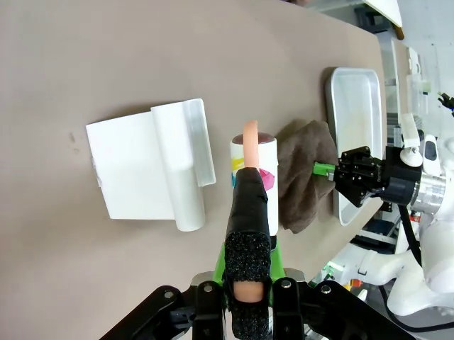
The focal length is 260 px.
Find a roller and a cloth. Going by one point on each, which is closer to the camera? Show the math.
Roller: pixel (253, 159), depth ≈ 18.3 cm
Cloth: pixel (301, 173), depth ≈ 41.2 cm
Comparison: 18.3 < 41.2
Answer: roller
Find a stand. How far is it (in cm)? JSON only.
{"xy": [153, 166], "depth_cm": 22.1}
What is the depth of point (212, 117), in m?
0.32
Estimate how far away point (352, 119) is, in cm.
56.8
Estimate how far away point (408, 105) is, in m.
1.61
